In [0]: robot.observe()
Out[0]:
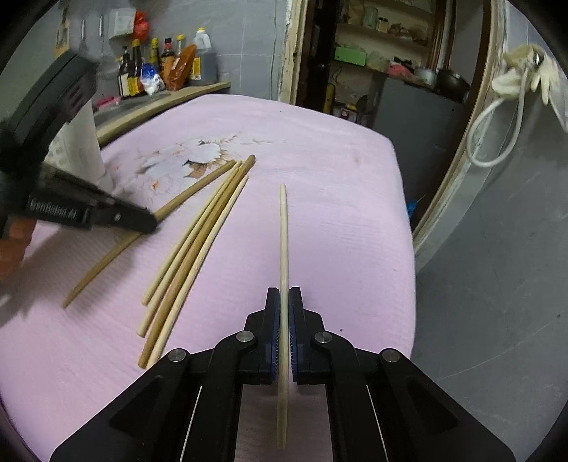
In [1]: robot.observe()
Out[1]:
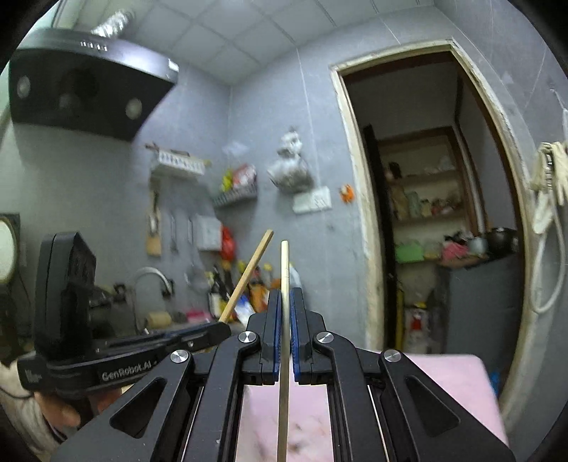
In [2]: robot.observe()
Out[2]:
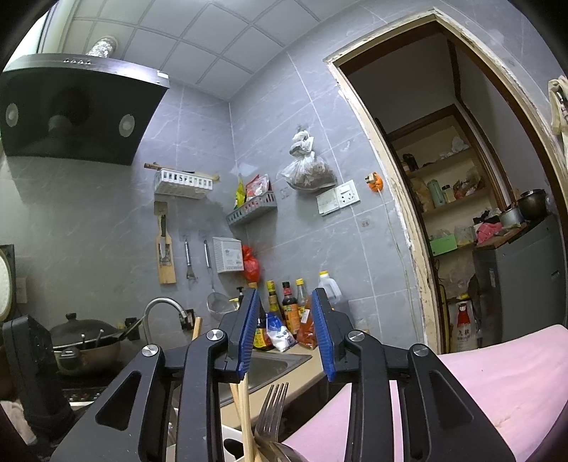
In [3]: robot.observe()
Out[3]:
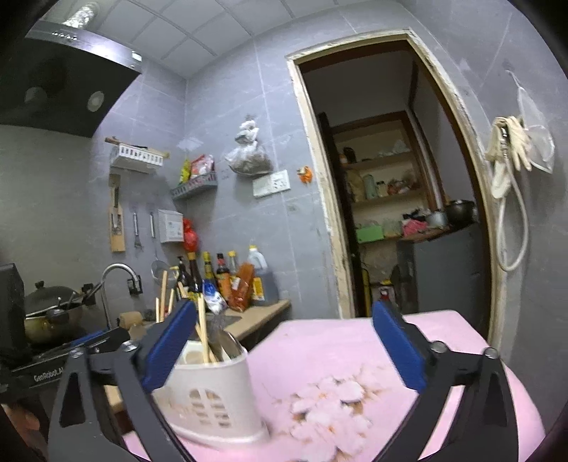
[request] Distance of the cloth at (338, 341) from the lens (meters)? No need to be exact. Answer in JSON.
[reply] {"result_m": 0.42}
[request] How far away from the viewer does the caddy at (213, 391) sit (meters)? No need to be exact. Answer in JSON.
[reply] {"result_m": 0.17}
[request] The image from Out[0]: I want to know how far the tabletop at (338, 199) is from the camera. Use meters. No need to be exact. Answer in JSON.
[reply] {"result_m": 0.20}
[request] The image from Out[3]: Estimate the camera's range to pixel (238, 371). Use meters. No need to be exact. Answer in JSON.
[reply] {"result_m": 0.18}
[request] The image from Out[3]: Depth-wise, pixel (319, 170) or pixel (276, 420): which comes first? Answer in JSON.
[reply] {"result": "pixel (276, 420)"}
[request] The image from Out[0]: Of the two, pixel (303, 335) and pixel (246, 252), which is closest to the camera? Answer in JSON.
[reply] {"result": "pixel (303, 335)"}
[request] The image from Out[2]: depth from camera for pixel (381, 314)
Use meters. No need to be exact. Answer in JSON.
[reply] {"result_m": 0.68}
